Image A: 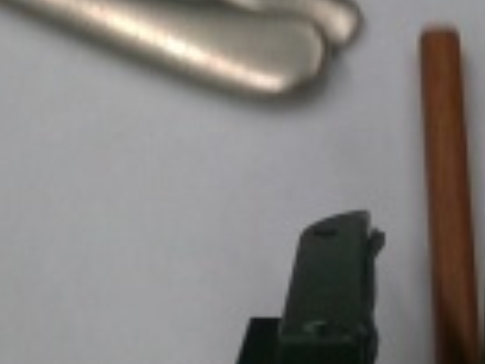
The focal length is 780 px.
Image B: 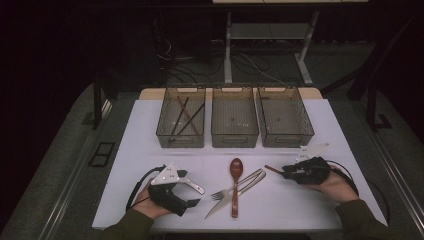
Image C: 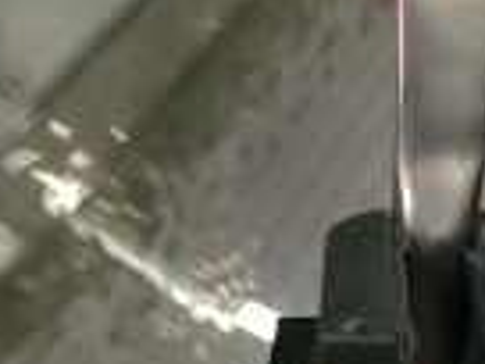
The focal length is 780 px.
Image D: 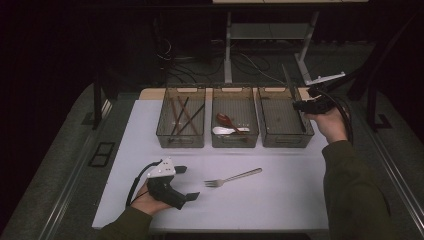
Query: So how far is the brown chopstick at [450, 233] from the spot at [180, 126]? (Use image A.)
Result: 0.056 m.
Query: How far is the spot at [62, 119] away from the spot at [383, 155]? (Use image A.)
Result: 0.059 m.
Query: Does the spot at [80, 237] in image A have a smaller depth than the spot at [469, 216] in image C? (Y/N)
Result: N.
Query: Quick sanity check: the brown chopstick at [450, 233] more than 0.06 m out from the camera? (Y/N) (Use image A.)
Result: Y.
